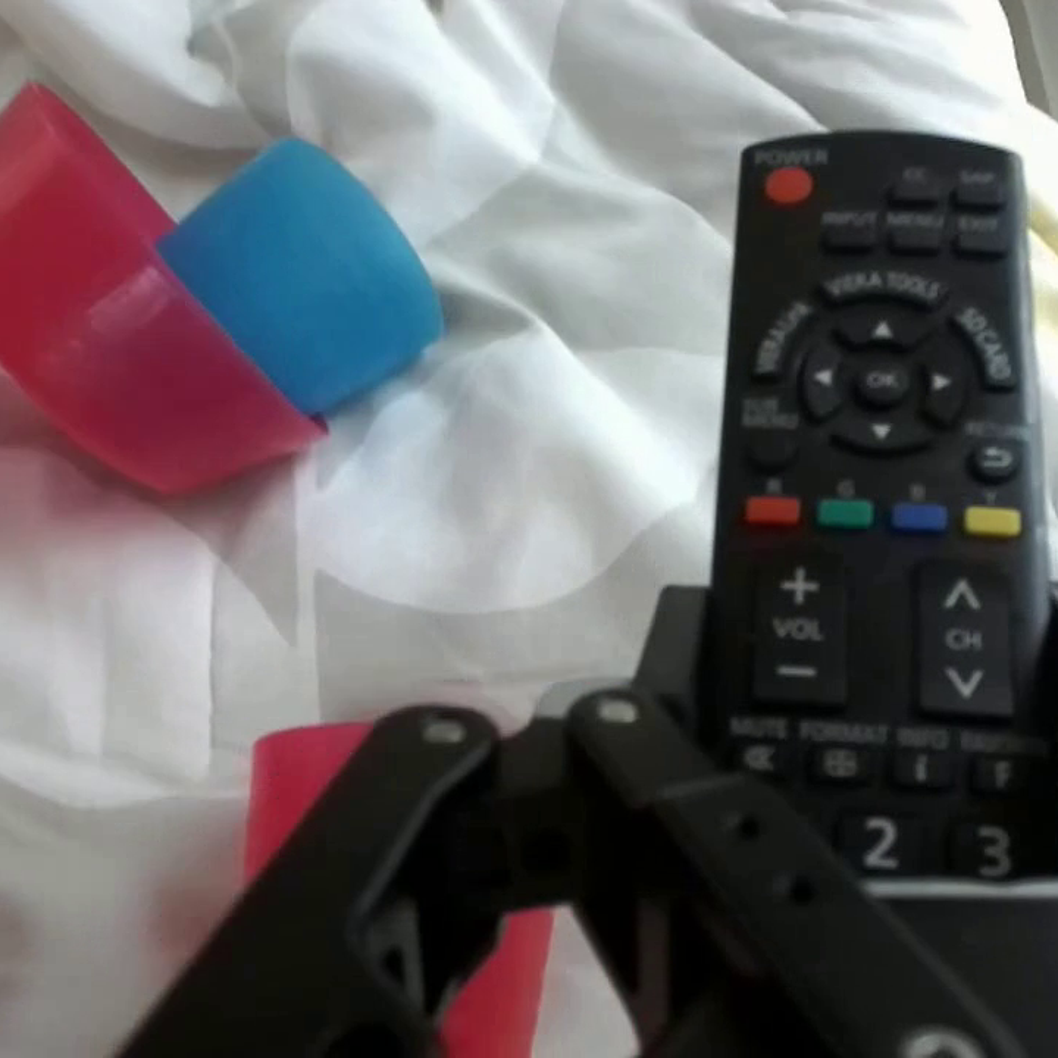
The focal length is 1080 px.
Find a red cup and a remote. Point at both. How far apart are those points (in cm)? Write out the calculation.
Red cup: pixel (299, 754), depth ~ 23.1 cm
Remote: pixel (880, 509), depth ~ 15.6 cm
Gap across the image ~ 12.1 cm
Depth gap = 23.1 - 15.6 = 7.5 cm
Straight-line distance = sqrt(gap across the image**2 + depth gap**2) = sqrt(12.1**2 + 7.5**2) = 14.2 cm
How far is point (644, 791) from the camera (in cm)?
10.2
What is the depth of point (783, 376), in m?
0.17
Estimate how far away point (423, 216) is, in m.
0.37
